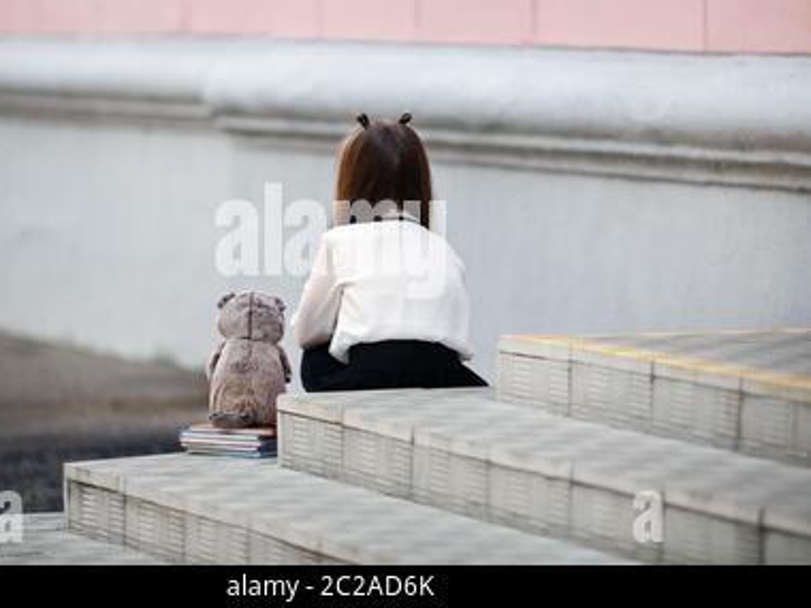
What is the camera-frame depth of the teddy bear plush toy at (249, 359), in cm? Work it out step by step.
Edges: (249, 290), (249, 426)
Real span parallel to the image plane ≈ 36.3 cm
Span in the image = 426 - 290 = 136 px
Focal length ≈ 4550 px
Distance from the camera = focal length * real span / span in the image = 4550 * 36.3 / 136 = 1214.4 cm
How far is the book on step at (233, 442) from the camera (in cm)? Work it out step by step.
Edges: (178, 437), (276, 444)
Real span parallel to the image plane ≈ 25.3 cm
Span in the image = sqrt((276 - 178)^2 + (444 - 437)^2) = 98 px
Distance from the camera = focal length * real span / span in the image = 4550 * 25.3 / 98 = 1174.6 cm
